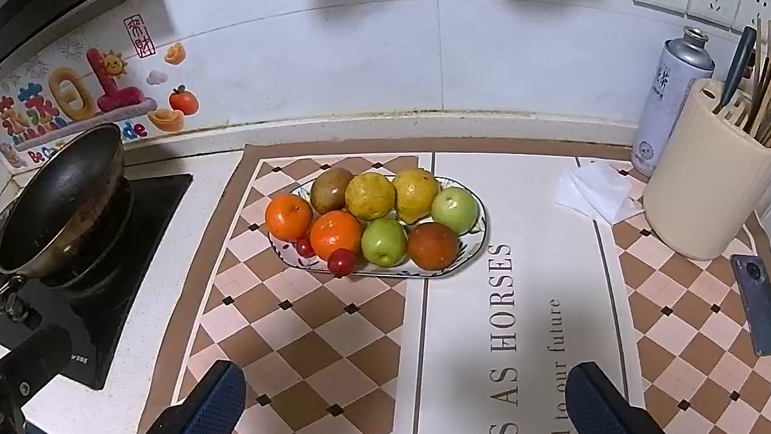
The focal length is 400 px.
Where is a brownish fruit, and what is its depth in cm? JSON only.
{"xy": [433, 246], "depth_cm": 43.0}
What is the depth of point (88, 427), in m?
0.373
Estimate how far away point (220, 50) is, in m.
0.508
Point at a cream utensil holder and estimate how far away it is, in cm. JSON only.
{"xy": [714, 173], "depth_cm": 34.7}
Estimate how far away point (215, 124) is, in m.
0.635
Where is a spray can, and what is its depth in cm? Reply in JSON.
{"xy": [686, 60], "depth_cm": 37.2}
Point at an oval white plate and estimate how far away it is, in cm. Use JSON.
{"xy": [472, 240], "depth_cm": 47.2}
